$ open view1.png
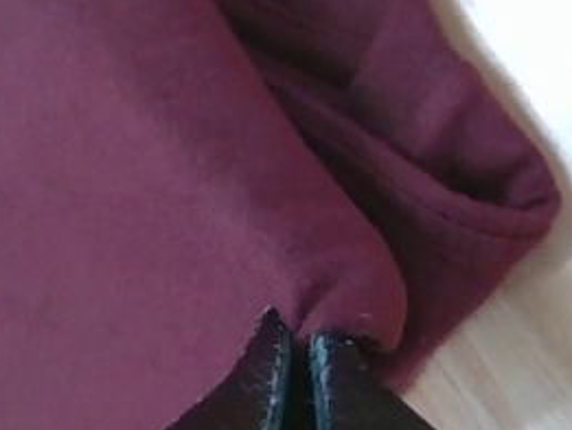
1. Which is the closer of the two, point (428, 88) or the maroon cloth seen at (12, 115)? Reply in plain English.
Point (428, 88) is closer.
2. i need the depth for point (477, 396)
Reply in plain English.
The depth is 16.8 centimeters.
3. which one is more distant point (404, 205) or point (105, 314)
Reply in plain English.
Probably point (105, 314).
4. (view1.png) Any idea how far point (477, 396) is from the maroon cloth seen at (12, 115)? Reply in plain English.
Best guess: 14.0 centimeters.
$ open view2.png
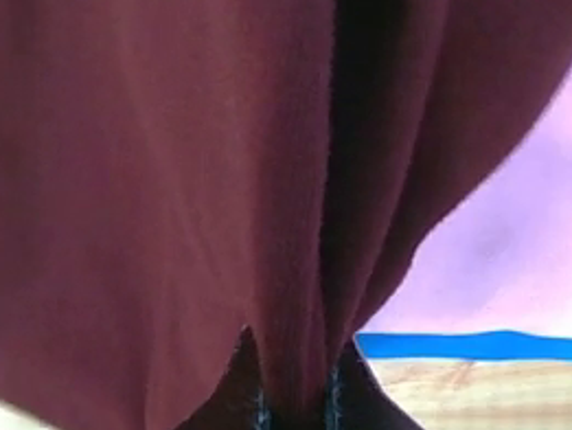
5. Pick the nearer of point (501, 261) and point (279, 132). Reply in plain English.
Point (279, 132) is closer to the camera.
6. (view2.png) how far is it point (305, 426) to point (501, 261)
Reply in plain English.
19.3 centimeters or so.
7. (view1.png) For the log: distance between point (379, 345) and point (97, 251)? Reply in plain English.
roughly 9.1 centimeters
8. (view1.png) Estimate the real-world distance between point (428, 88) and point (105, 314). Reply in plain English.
~9.8 centimeters
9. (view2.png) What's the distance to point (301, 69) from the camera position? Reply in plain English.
The camera is 12.7 centimeters from point (301, 69).
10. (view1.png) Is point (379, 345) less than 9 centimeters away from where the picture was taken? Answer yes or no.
no
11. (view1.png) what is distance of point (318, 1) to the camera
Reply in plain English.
It's roughly 18.4 centimeters from the lens.
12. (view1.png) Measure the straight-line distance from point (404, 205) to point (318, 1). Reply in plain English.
The distance is about 5.1 centimeters.
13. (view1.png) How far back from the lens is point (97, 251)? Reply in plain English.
Looks like 21.0 centimeters.
